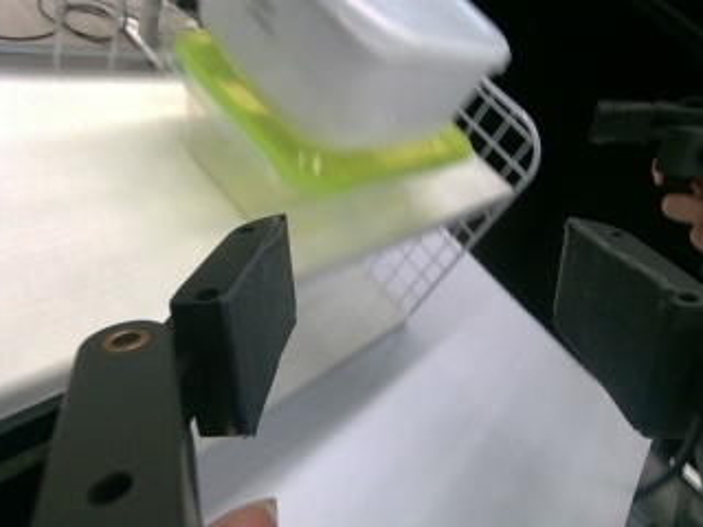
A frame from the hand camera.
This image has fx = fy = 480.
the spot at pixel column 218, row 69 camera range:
21.8 cm
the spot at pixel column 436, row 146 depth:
27.0 cm
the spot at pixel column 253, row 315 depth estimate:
8.8 cm
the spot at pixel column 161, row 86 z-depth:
27.9 cm
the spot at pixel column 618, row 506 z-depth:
47.7 cm
